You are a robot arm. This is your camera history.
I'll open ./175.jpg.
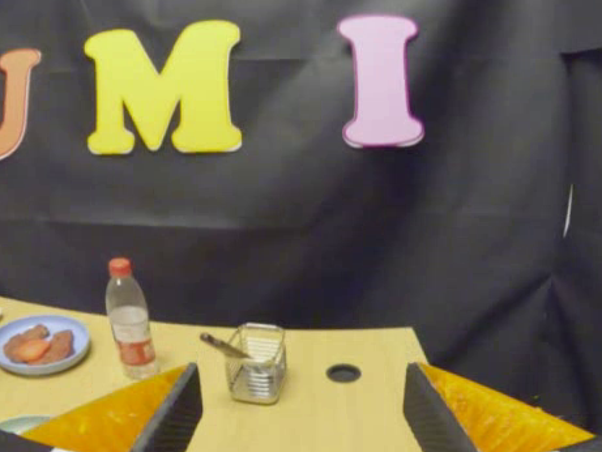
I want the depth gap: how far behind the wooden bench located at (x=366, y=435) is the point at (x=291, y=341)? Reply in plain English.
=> About 280 millimeters.
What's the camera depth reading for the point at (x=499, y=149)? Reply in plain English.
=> Roughly 822 millimeters.
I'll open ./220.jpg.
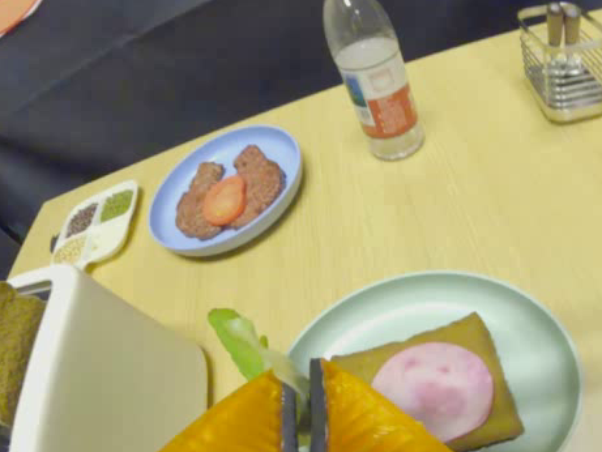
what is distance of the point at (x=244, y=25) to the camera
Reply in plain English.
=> Estimated at 621 millimeters.
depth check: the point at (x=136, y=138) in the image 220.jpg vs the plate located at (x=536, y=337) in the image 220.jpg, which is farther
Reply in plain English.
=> The point at (x=136, y=138) in the image 220.jpg, it's more distant.
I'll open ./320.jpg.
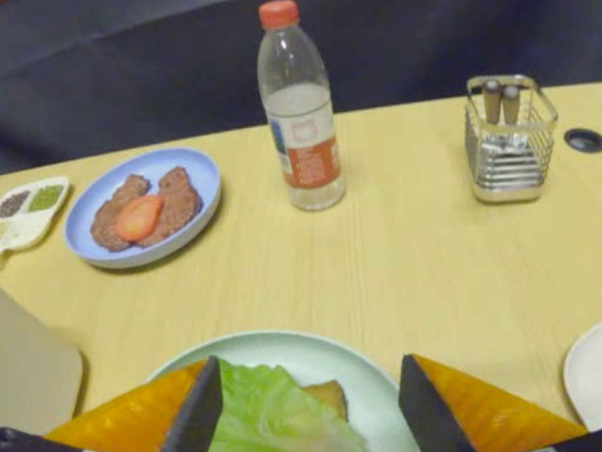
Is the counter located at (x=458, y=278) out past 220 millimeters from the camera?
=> Yes
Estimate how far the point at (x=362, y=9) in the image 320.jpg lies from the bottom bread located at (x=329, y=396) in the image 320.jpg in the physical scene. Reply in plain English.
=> My estimate is 620 millimeters.
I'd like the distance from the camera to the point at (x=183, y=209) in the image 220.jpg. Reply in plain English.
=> Maybe 505 millimeters.
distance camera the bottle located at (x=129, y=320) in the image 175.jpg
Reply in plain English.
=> 586 millimeters from the camera.
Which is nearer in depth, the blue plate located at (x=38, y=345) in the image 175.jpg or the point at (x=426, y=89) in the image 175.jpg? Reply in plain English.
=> The blue plate located at (x=38, y=345) in the image 175.jpg is nearer.
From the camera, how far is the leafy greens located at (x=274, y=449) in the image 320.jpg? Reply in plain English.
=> I'd say 227 millimeters.
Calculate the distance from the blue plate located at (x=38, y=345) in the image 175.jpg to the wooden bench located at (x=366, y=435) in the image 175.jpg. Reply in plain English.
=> 585 millimeters
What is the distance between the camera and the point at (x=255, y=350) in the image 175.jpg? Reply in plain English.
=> 616 millimeters or so.
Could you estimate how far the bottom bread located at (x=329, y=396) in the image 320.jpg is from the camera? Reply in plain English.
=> The bottom bread located at (x=329, y=396) in the image 320.jpg sits about 260 millimeters away.
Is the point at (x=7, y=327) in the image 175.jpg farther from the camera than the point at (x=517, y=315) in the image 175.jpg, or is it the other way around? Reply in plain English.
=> The farther one is the point at (x=517, y=315) in the image 175.jpg.
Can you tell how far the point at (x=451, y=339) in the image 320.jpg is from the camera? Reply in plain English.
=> 297 millimeters.
